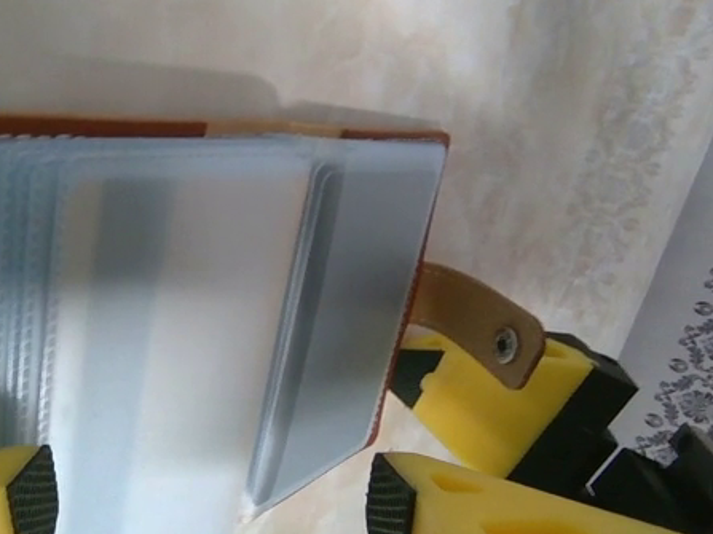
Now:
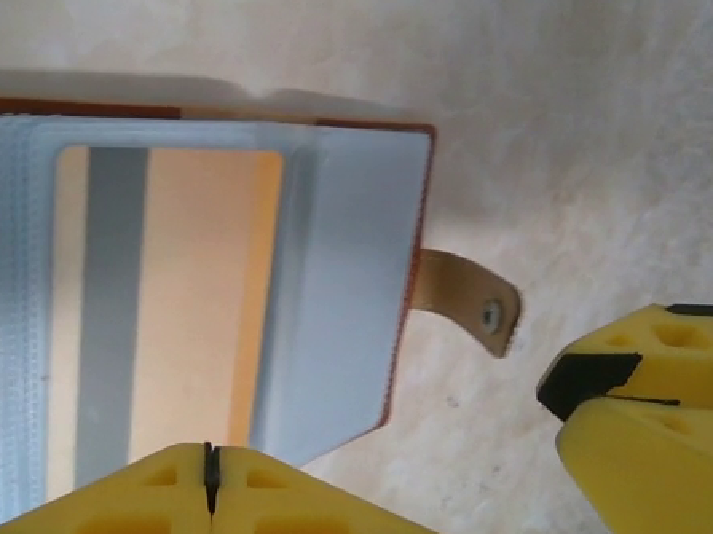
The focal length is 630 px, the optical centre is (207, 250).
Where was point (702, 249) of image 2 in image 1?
[608, 322]
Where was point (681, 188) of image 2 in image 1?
[605, 262]
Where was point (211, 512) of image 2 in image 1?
on the gripper
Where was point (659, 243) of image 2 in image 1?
[581, 311]
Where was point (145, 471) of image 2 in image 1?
on the gripper
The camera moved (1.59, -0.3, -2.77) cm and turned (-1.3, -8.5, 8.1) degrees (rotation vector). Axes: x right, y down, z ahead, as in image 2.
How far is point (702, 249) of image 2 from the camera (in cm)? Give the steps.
In image 1: (608, 322)
Lens distortion: too large to triangulate
Depth by eye ~ 46.1 cm
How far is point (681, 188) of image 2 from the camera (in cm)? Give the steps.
In image 1: (605, 262)
Lens distortion: too large to triangulate
Depth by eye ~ 39.2 cm
